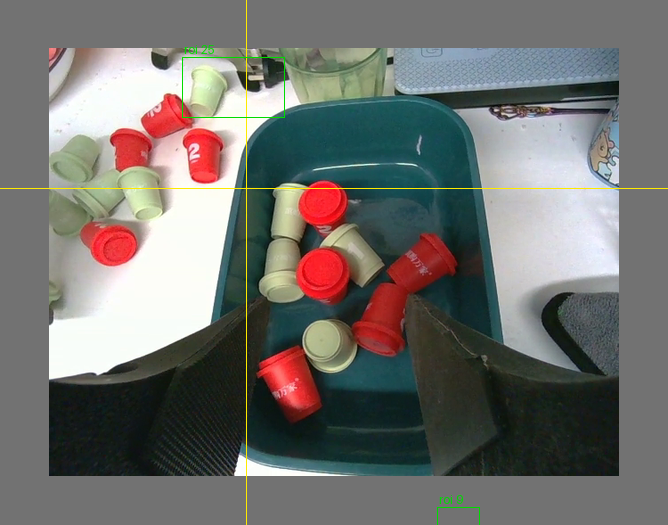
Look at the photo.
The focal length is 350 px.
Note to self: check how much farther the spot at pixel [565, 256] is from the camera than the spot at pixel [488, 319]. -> 7.0 centimetres, approximately.
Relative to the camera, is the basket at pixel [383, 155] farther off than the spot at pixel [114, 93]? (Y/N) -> N
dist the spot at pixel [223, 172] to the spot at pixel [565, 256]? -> Best guess: 30.3 centimetres.
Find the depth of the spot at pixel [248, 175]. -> Looks like 25.8 centimetres.
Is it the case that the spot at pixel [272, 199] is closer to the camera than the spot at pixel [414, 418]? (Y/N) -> N
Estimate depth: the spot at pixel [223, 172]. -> It's roughly 33.7 centimetres from the lens.
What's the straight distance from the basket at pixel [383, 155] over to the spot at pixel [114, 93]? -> roughly 34.1 centimetres
